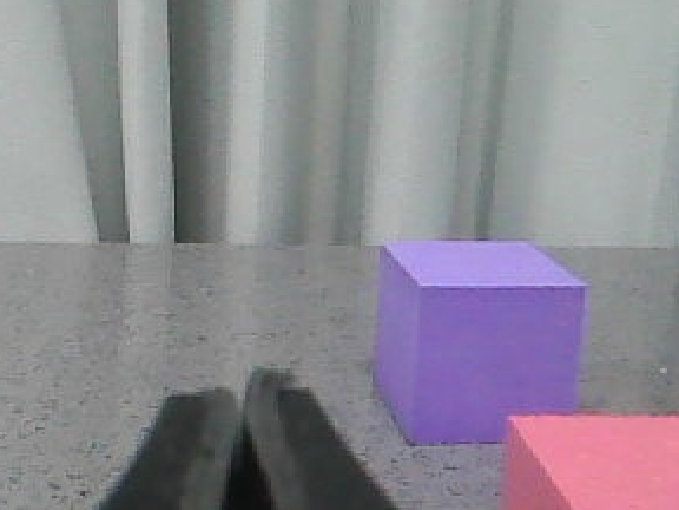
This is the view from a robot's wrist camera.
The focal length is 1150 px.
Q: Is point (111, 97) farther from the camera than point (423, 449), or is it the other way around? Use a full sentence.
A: Of the pair point (111, 97) and point (423, 449), the one farther out is point (111, 97).
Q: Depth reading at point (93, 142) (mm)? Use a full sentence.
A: The depth of point (93, 142) is 665 mm.
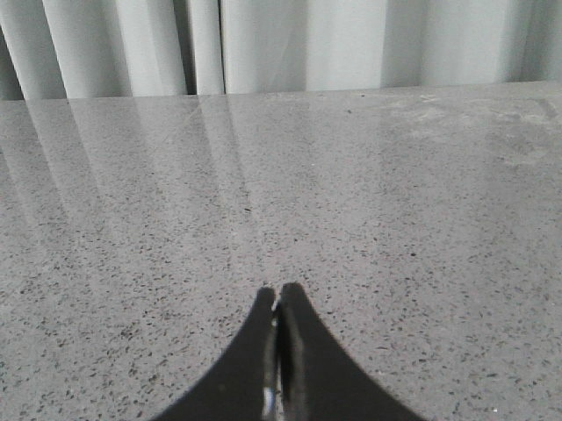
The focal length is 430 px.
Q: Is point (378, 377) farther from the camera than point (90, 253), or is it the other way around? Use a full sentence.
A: Of the pair point (378, 377) and point (90, 253), the one farther out is point (90, 253).
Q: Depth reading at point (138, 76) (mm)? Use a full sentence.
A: The depth of point (138, 76) is 670 mm.
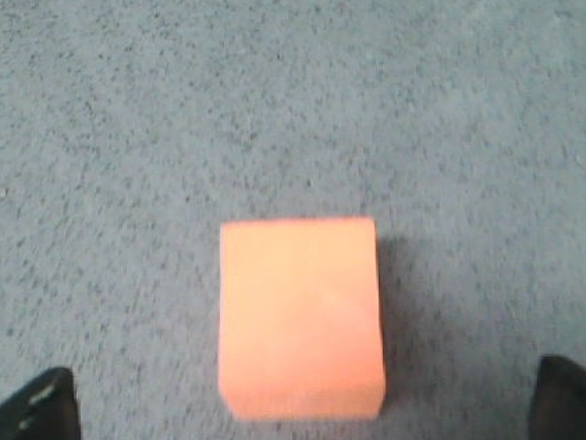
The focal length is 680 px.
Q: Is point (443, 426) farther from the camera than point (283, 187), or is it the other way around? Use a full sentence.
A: Of the pair point (443, 426) and point (283, 187), the one farther out is point (283, 187).
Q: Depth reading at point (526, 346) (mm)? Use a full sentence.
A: The depth of point (526, 346) is 299 mm.
